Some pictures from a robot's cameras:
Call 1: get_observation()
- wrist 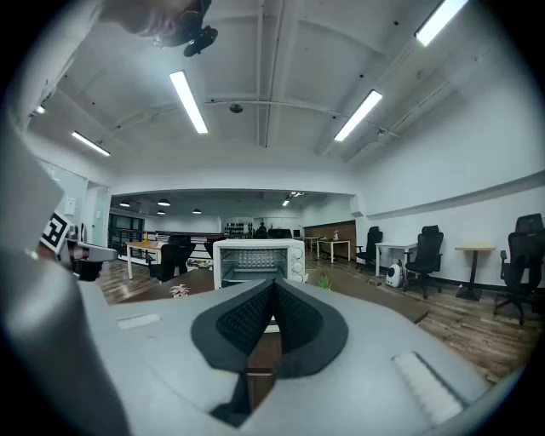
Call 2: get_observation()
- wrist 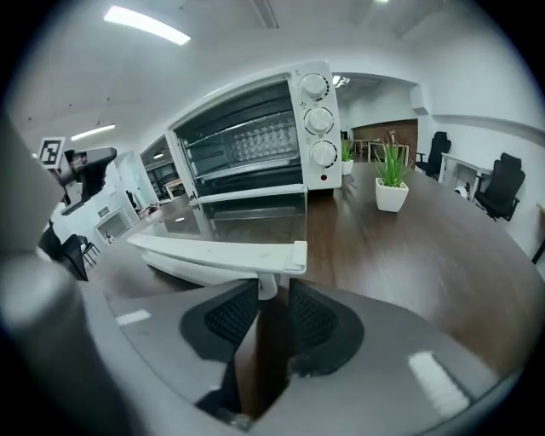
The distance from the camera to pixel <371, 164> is 0.5 m.
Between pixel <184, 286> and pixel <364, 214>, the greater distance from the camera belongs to pixel <364, 214>.
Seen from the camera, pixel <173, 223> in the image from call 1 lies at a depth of 4.3 m.
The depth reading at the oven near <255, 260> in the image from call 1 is 0.8 m.
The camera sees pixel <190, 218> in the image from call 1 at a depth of 4.4 m.
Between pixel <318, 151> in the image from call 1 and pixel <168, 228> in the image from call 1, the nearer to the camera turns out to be pixel <318, 151> in the image from call 1.
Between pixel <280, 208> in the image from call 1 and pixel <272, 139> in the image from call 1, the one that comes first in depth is pixel <272, 139> in the image from call 1.
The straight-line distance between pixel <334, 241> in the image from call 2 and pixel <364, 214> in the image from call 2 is 0.1 m.
